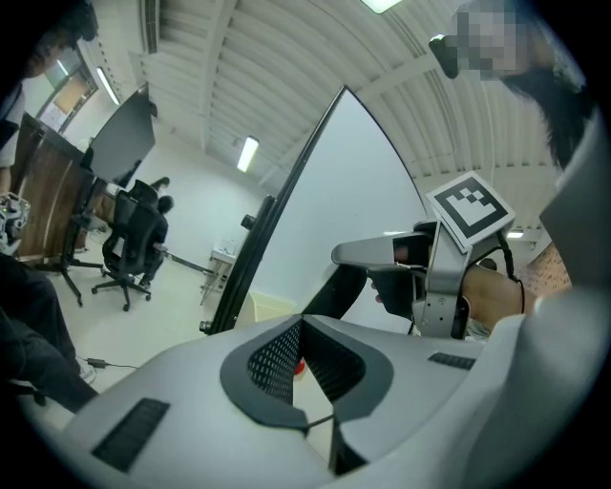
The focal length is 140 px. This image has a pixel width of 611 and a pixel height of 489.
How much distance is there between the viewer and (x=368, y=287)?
567 mm
